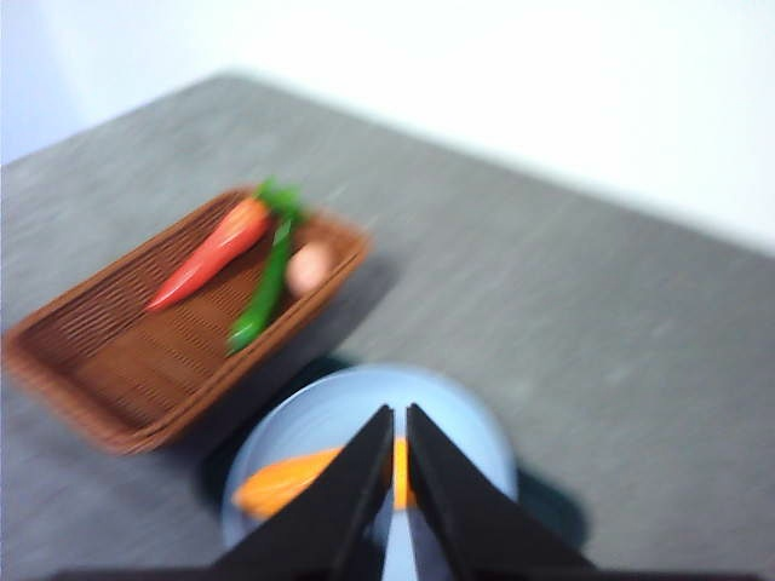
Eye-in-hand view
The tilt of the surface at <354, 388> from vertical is 39 deg.
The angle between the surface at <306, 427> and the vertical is 58 deg.
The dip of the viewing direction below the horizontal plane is 43 deg.
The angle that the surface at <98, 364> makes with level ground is 0 deg.
